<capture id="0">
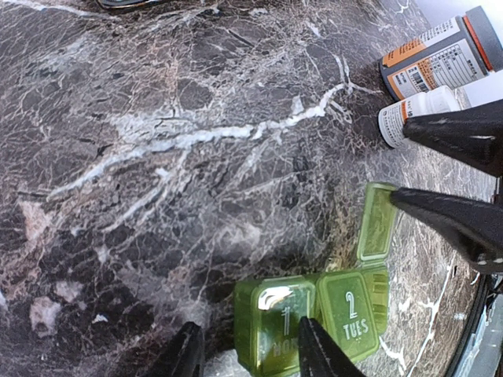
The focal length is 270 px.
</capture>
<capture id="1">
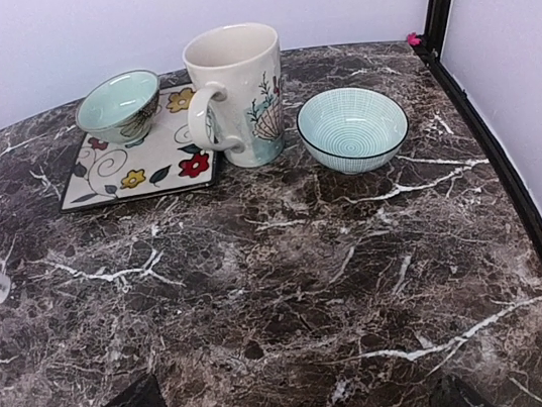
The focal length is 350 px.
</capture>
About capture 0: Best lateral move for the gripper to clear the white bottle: left.
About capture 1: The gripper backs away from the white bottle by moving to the right.
